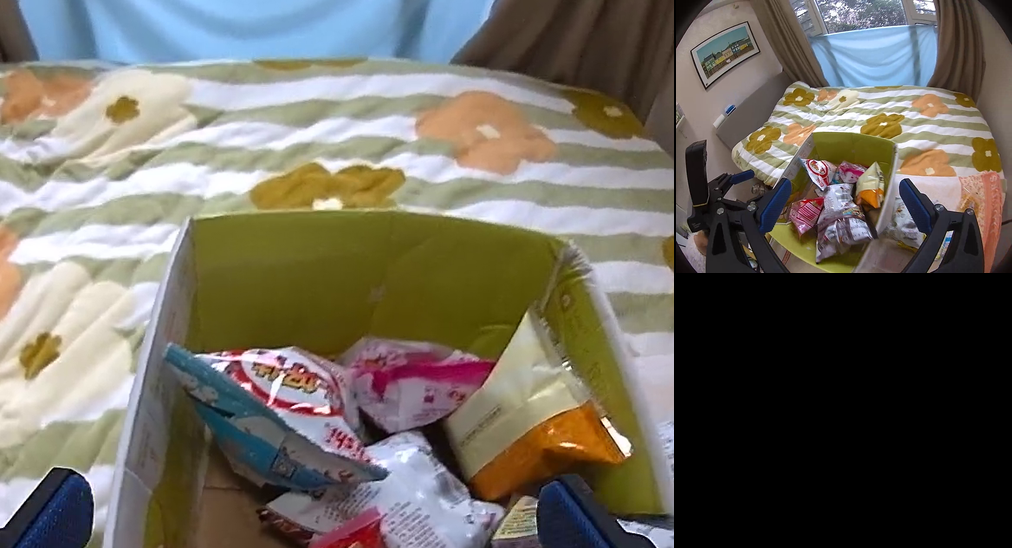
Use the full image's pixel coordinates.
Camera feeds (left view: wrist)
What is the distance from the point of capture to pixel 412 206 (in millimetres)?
851

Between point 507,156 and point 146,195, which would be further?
point 507,156

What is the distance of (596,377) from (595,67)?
54.49 inches

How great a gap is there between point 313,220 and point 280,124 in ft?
2.367

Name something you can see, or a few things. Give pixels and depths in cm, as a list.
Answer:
- green box [370,267]: 34.5 cm

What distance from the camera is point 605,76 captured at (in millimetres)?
1338

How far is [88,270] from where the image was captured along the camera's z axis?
0.700m

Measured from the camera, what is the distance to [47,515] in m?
0.082

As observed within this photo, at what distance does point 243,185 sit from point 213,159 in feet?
0.307

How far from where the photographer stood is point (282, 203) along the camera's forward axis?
83.3 cm

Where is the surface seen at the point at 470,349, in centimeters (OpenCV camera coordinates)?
(9.9, 5.4, 38.4)

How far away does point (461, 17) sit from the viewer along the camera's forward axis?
1356mm

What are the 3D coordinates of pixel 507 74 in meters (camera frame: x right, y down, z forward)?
(0.432, -0.513, 1.245)

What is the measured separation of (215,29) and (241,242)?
1.185 metres

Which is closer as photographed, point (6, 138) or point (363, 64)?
point (6, 138)

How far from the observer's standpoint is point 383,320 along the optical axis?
369mm

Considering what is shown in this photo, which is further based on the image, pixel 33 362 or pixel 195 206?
pixel 195 206

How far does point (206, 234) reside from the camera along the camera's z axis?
316 millimetres
